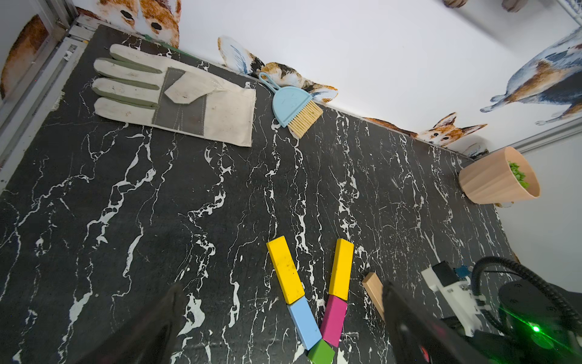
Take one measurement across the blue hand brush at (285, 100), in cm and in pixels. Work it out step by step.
Physical size ≈ 15.3 cm
Endpoints: (258, 76), (312, 124)
Size in pixels = √((312 - 258)² + (124 - 76)²) = 72 px
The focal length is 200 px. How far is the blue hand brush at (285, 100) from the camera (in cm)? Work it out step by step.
Depth = focal length × physical size / size in pixels = 200 × 15.3 / 72 = 42.5 cm
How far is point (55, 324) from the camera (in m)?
0.218
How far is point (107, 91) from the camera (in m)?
0.306
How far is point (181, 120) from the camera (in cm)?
34.3
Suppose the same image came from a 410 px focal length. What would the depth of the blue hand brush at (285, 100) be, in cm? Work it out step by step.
Depth = focal length × physical size / size in pixels = 410 × 15.3 / 72 = 87.1 cm
